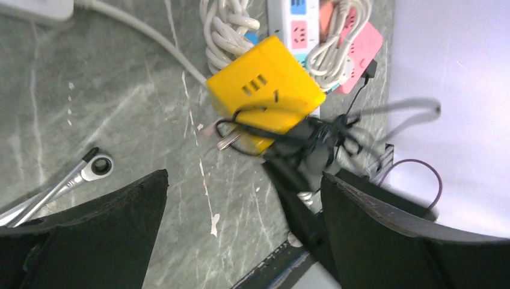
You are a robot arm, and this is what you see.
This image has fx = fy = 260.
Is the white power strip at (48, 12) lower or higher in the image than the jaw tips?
Higher

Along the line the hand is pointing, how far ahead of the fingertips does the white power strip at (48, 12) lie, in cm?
10.4 cm

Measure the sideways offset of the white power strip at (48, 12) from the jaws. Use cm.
Left 14.0 cm

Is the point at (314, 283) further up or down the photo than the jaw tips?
Down

